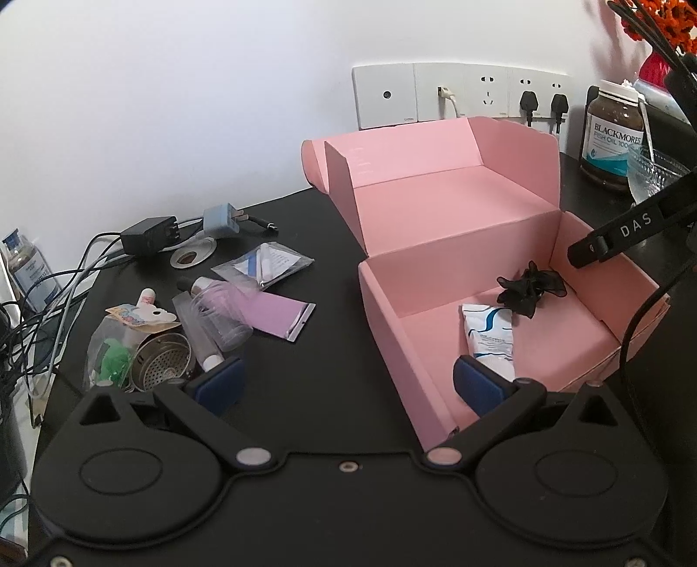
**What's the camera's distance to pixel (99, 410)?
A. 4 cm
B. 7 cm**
B

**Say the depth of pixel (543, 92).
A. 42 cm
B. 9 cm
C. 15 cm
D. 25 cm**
A

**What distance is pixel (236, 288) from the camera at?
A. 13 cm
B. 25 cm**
B

